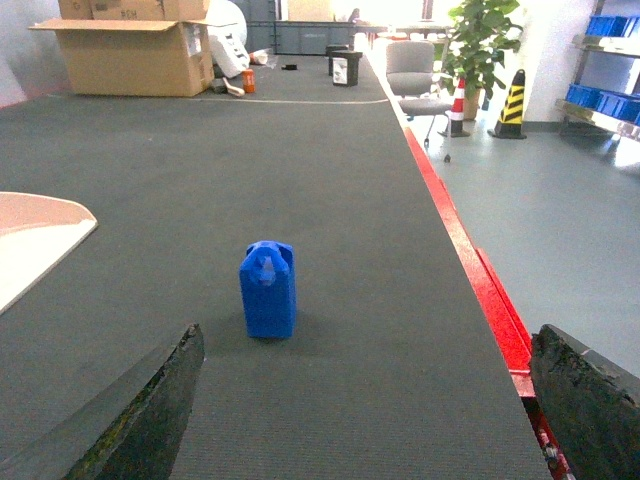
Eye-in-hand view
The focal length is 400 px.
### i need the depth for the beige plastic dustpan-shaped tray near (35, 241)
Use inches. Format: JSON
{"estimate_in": 22.0}

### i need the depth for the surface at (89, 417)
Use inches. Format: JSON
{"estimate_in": 2.6}

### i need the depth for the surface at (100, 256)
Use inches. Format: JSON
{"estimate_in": 21.1}

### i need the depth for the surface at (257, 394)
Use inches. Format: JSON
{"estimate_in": 13.5}

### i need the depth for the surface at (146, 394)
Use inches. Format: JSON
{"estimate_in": 2.9}

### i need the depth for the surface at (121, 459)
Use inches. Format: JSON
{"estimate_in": 2.6}

